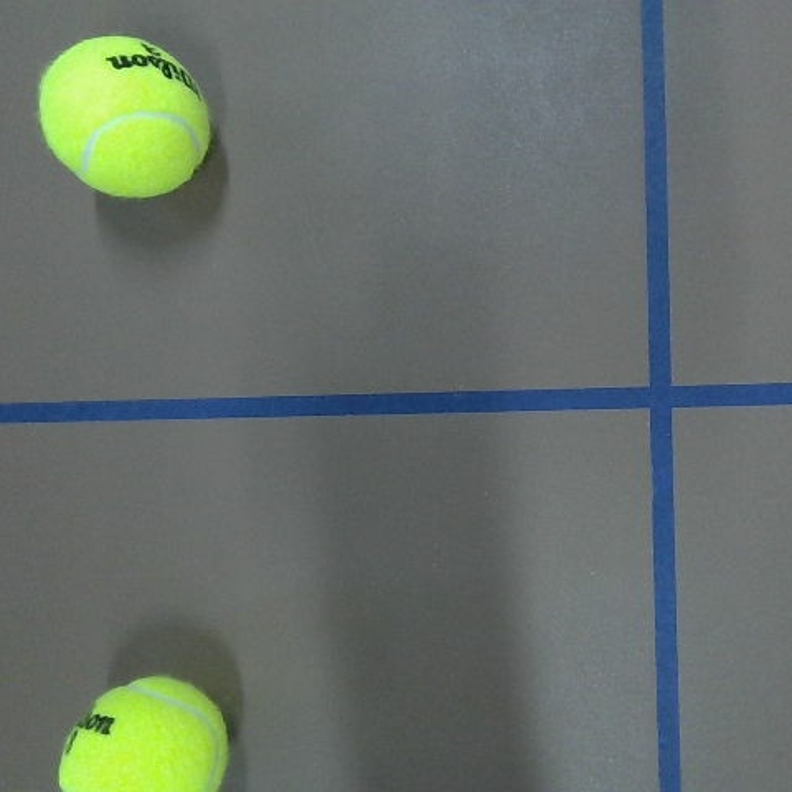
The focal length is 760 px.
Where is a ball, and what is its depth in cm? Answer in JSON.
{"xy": [122, 108], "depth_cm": 31.8}
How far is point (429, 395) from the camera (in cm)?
36.7
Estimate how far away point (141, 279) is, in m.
0.379
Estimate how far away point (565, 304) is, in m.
0.362
